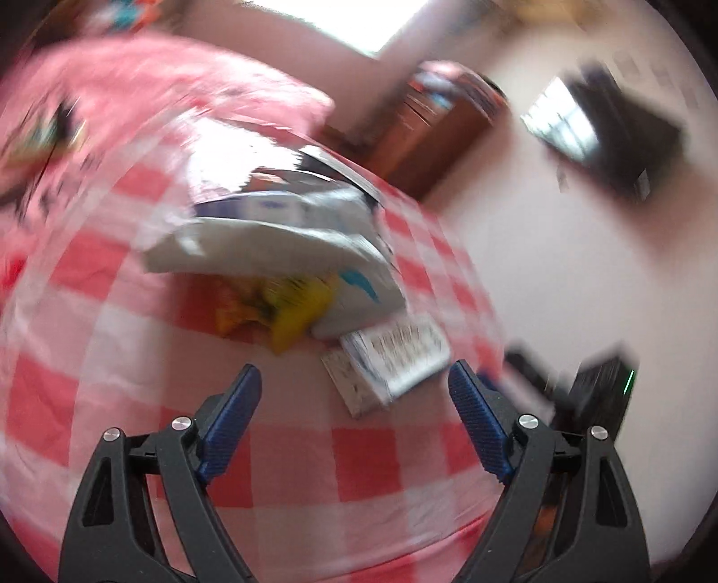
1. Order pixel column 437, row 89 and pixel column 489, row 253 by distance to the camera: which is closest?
Pixel column 489, row 253
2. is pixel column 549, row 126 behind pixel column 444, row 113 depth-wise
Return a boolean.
False
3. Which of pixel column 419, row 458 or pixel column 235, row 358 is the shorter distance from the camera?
Pixel column 235, row 358
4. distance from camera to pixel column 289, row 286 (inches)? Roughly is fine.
7 inches
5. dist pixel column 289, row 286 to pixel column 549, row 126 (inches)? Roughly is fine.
49 inches
